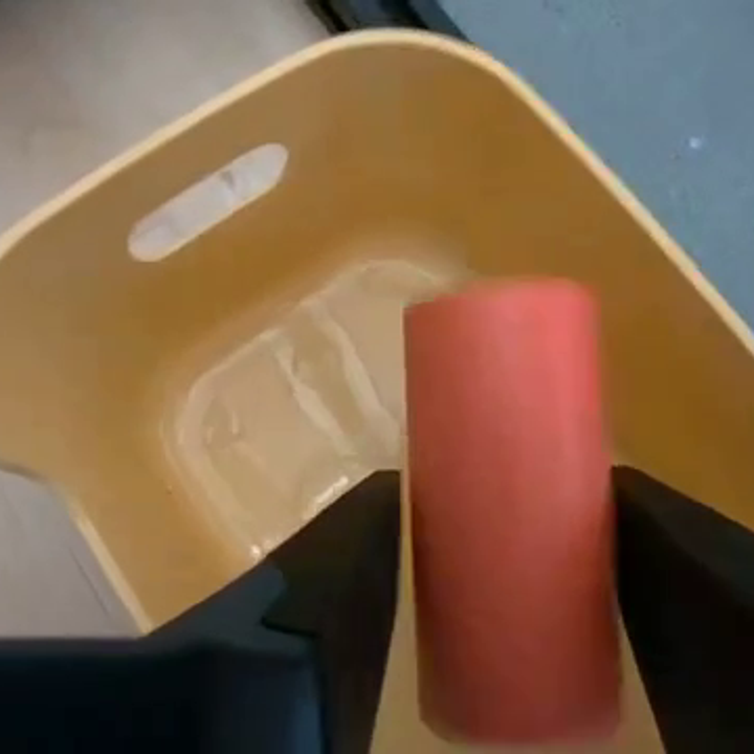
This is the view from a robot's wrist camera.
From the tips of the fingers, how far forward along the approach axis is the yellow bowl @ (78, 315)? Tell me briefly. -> Still 2.0 centimetres.
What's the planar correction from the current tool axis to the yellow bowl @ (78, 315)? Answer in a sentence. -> Shift it 7.4 centimetres to the left and 2.4 centimetres up.
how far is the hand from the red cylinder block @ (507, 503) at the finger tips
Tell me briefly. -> Roughly 2.1 centimetres.
